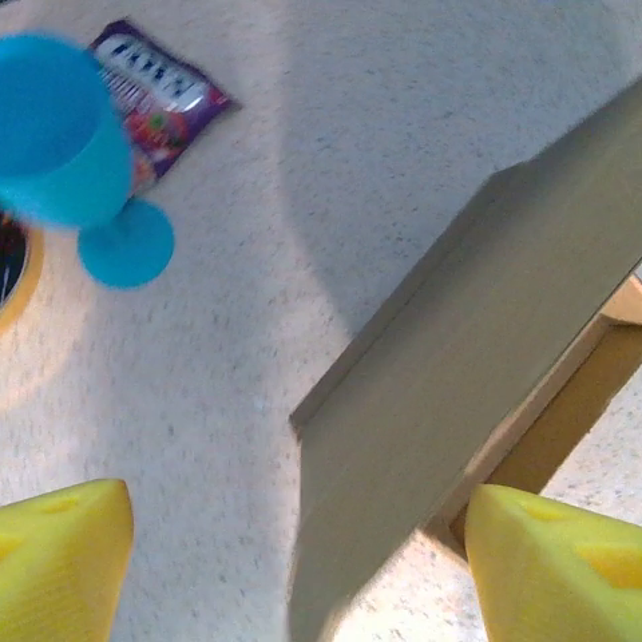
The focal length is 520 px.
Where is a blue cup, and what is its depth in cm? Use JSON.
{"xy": [26, 123], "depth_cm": 24.9}
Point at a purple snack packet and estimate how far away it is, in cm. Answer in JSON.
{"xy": [167, 100], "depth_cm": 39.7}
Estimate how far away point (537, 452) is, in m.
0.338
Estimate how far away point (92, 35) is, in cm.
44.8
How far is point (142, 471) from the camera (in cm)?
36.2
